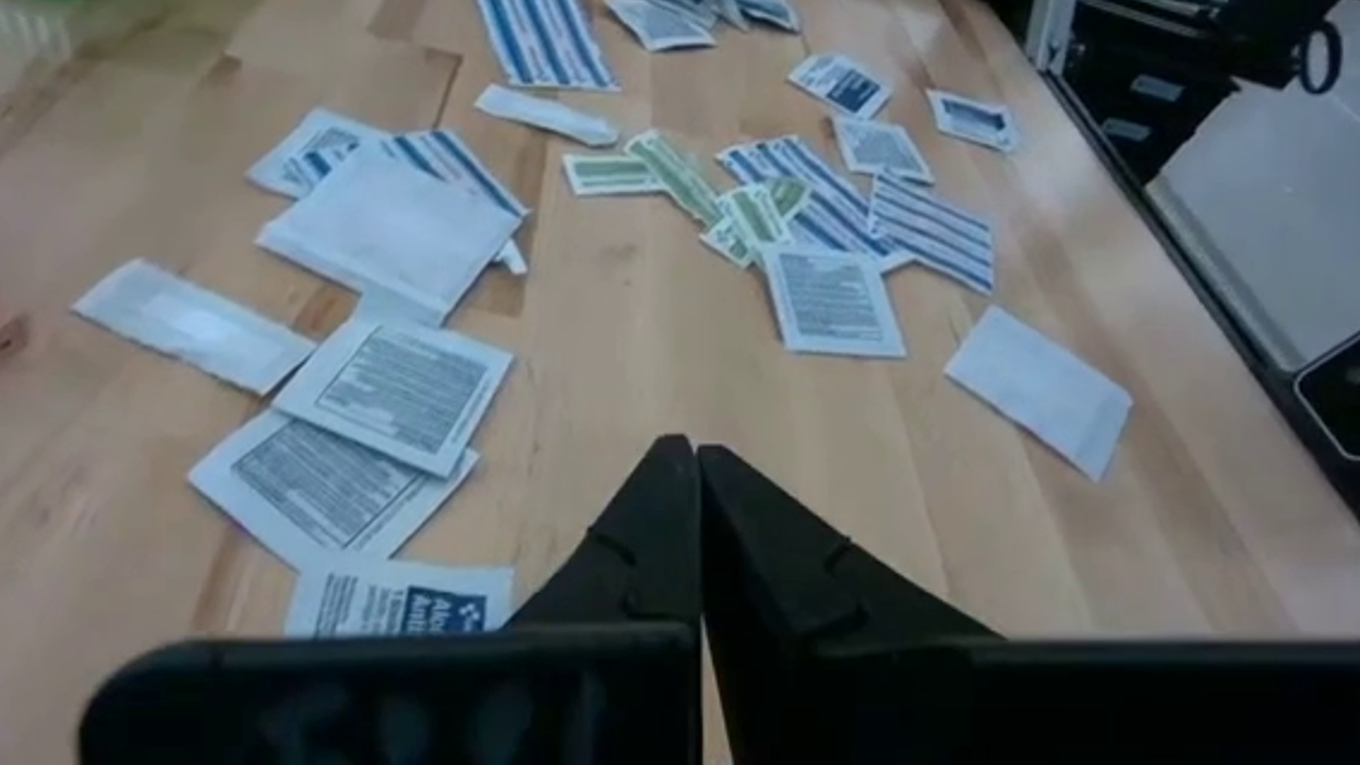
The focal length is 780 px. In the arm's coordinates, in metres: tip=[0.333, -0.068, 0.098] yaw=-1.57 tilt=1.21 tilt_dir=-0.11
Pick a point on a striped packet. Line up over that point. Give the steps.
Striped packet: pixel (548, 53)
Going straight down, the gripper lands at: (563, 726)
Error right in the picture ≈ -0.033 m
Error up in the picture ≈ 0.291 m
Picture right, in the arm's axes = (cos(yaw), sin(yaw)) = (cos(-1.57), sin(-1.57)) = (0.001, -1.000)
Picture up, in the arm's axes = (-sin(yaw), cos(yaw)) = (1.000, 0.001)
Move = error right × picture right + error up × picture up = -0.033 × (0.001, -1.000) + 0.291 × (1.000, 0.001) = (0.291, 0.033) m
Goal = tip + move = (0.333, -0.068) + (0.291, 0.033) = (0.624, -0.035) m
Distance to move = √(0.291² + 0.033²) = 0.293 m
Lined up already (within 0.02 m)? 0.293 ≥ 0.02, so no
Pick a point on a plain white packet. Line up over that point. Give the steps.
Plain white packet: pixel (149, 305)
Going straight down, the gripper lands at: (563, 726)
Error right in the picture ≈ -0.124 m
Error up in the picture ≈ 0.096 m
Picture right, in the arm's axes = (cos(yaw), sin(yaw)) = (cos(-1.57), sin(-1.57)) = (0.001, -1.000)
Picture up, in the arm's axes = (-sin(yaw), cos(yaw)) = (1.000, 0.001)
Move = error right × picture right + error up × picture up = -0.124 × (0.001, -1.000) + 0.096 × (1.000, 0.001) = (0.096, 0.124) m
Goal = tip + move = (0.333, -0.068) + (0.096, 0.124) = (0.429, 0.056) m
Distance to move = √(0.096² + 0.124²) = 0.157 m
Lined up already (within 0.02 m)? 0.157 ≥ 0.02, so no
